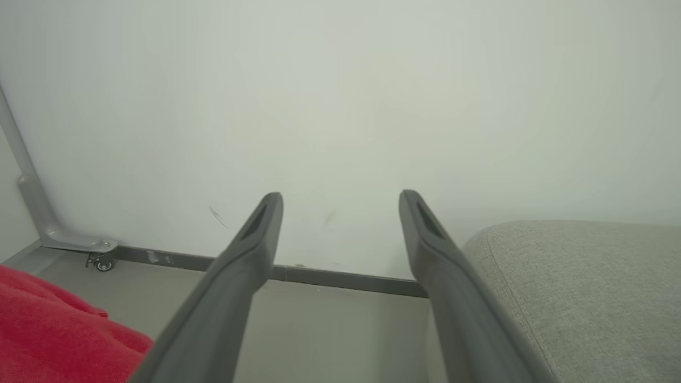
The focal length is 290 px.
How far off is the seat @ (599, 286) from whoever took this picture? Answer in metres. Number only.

0.267

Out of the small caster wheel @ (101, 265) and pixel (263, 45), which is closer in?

pixel (263, 45)

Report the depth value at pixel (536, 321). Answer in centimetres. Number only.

25.7

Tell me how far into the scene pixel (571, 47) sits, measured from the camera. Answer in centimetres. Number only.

46.6

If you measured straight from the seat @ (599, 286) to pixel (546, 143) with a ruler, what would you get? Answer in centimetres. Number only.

34.1

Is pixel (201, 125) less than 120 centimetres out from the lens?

yes

